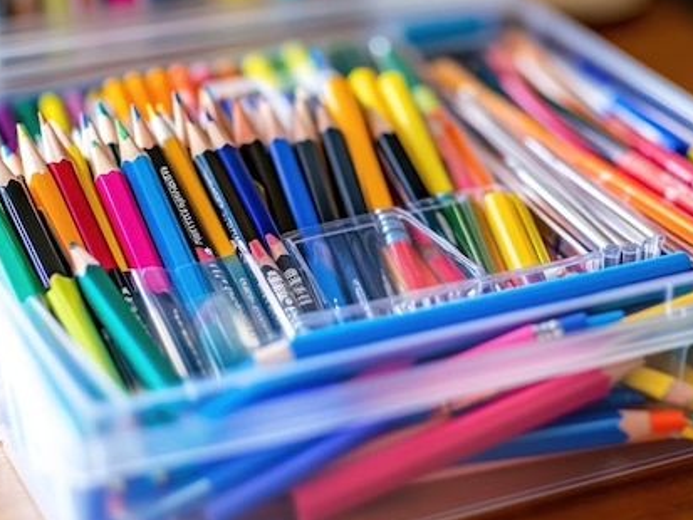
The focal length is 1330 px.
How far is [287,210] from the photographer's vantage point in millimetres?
625

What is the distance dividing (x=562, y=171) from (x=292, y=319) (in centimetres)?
20

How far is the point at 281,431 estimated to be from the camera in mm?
486

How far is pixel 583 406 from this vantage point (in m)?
0.54

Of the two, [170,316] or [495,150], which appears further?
[495,150]

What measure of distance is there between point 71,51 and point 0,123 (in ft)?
0.32

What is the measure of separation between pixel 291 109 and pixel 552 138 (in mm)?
141

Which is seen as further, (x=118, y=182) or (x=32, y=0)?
(x=32, y=0)

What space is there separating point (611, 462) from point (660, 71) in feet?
1.49

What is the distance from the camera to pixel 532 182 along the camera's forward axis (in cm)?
67

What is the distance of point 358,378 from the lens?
1.66ft

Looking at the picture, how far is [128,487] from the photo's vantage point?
1.60 feet

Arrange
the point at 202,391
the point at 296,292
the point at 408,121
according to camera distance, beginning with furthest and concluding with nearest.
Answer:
the point at 408,121, the point at 296,292, the point at 202,391

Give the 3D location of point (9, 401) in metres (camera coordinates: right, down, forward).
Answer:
(-0.14, 0.06, 0.56)

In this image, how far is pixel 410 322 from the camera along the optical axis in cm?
53

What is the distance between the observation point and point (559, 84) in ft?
2.60

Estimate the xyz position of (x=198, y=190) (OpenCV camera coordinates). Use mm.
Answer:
(-68, -32, 618)

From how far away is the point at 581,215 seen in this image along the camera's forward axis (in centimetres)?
63

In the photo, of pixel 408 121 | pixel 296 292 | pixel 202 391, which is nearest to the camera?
pixel 202 391

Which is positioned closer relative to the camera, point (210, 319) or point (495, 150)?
point (210, 319)

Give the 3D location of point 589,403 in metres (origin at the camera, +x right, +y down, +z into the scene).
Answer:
(0.10, 0.06, 0.54)

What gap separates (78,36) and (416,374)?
0.38 meters

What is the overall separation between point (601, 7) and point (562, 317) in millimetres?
529
